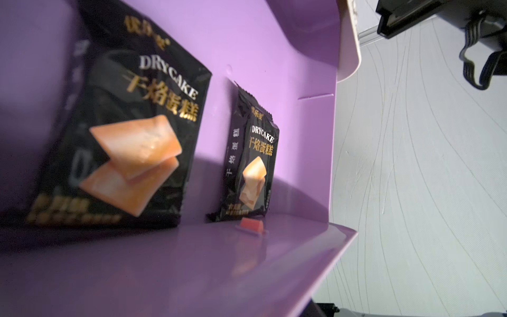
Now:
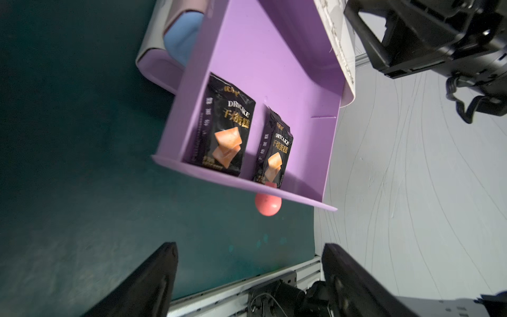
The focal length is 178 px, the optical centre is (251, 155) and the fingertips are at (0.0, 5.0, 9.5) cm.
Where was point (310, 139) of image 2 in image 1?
[300, 129]
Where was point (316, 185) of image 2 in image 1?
[318, 194]
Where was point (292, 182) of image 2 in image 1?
[283, 192]
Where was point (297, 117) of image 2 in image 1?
[281, 100]
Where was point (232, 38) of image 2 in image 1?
out of view
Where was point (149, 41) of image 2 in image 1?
out of view
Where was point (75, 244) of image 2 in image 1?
out of view
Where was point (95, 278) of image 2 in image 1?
out of view
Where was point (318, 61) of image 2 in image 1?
[299, 20]
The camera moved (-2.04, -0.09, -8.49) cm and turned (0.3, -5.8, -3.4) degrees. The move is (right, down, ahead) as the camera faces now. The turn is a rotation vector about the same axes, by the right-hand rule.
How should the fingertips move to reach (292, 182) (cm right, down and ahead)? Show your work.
Same point in image 1: (283, 192)
Lens distortion: small
Corrected for the turn = (283, 192) rotated by (-0.3, 5.8, 3.4) degrees = (300, 196)
Shift in y = 196 - 182 = 14 px
Pixels from centre = 196 - 155 = 41 px
Depth = (focal length * move down - pixels from centre * move ahead) / shift = (178 * (-0.09) - 41 * (-8.49)) / 14 = (-16.02 - (-348.09)) / 14 = 332.07 / 14 = 23.7 cm
Right of the camera: about 5.6 cm
Down from the camera: about 3.4 cm
From the fingertips = (right, down, depth) - fingertips = (5.6, 3.4, 23.7) - (0.0, 5.0, 9.5) = (5.6, -1.6, 14.2) cm
Would the fingertips close on that exact spot? no
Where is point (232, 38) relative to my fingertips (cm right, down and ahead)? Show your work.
Same point in image 1: out of view, so can't triangulate
Depth by eye: about 16.1 cm
Right of the camera: about -1.7 cm
Down from the camera: about -9.9 cm
From the fingertips = (right, down, depth) - fingertips = (-1.7, -9.9, 16.1) - (0.0, 5.0, 9.5) = (-1.7, -14.9, 6.6) cm
Would the fingertips close on that exact spot? no
